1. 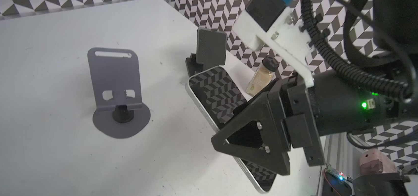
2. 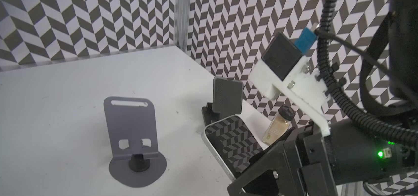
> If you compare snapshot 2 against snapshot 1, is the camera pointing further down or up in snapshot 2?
up
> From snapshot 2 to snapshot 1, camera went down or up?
down
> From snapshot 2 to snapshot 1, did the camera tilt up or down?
down
